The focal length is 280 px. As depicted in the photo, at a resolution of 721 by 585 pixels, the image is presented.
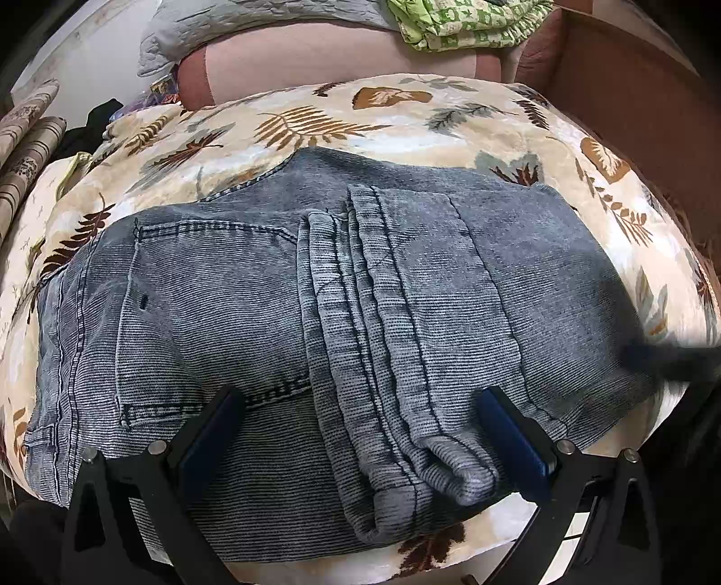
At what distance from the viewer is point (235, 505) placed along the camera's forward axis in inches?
3.06

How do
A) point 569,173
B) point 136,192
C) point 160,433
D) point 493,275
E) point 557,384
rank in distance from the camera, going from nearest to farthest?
1. point 160,433
2. point 557,384
3. point 493,275
4. point 569,173
5. point 136,192

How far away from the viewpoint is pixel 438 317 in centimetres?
12.0

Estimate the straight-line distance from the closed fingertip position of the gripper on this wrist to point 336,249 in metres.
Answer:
0.067

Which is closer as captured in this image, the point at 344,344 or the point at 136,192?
the point at 344,344

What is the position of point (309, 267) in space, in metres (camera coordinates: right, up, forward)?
(-0.024, 0.020, 0.134)

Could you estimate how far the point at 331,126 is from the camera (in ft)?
0.883

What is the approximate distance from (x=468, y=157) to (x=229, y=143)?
0.885 ft

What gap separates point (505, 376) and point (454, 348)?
2.8 centimetres

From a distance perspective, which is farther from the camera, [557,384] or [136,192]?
[136,192]

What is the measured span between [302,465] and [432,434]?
0.050 m

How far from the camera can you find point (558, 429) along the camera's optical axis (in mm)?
88

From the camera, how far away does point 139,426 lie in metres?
0.080

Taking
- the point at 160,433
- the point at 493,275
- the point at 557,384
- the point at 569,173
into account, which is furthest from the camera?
the point at 569,173

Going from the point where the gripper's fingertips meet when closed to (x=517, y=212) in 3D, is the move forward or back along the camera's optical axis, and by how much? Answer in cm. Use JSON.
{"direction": "forward", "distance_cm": 3.3}

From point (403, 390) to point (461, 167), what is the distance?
0.697ft

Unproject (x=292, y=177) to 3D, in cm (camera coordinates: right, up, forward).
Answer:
(-4.9, 9.7, 18.3)

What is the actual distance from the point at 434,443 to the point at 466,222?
124 mm

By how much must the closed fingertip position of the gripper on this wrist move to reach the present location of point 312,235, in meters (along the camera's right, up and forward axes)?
(-0.024, 0.073, 0.008)

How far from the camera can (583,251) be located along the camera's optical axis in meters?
0.147

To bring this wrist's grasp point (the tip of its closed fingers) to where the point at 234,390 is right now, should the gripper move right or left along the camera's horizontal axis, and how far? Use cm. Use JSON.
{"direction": "left", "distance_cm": 4.8}

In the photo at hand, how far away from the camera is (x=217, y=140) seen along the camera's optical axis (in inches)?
10.71

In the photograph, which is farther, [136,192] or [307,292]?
[136,192]

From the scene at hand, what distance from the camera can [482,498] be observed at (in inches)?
2.76

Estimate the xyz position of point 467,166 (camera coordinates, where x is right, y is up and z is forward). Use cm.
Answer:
(10.0, 13.2, 21.9)

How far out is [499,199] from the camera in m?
0.168

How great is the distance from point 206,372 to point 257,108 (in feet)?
1.390
